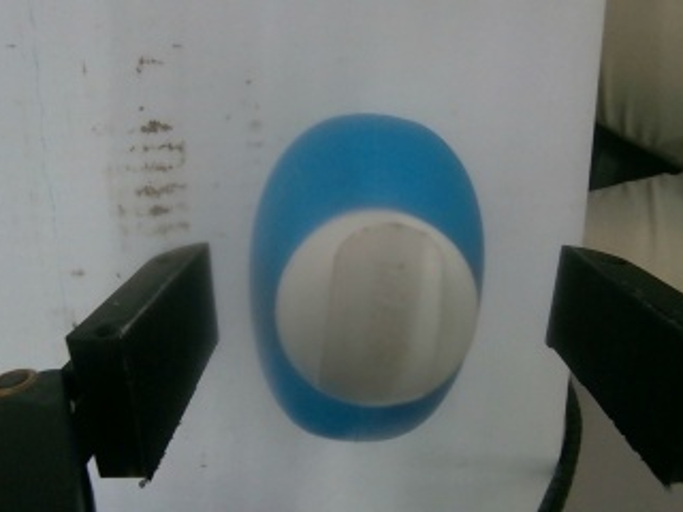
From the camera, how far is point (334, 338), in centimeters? Roughly 7.0 cm.
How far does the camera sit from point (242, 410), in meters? Roughly 0.279 m.
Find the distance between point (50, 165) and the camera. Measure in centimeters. Roughly 25.3 cm.
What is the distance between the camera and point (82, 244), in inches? Roughly 10.3 in.
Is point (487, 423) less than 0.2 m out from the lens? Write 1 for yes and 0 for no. 0
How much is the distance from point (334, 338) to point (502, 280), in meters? Roughly 0.218 m.
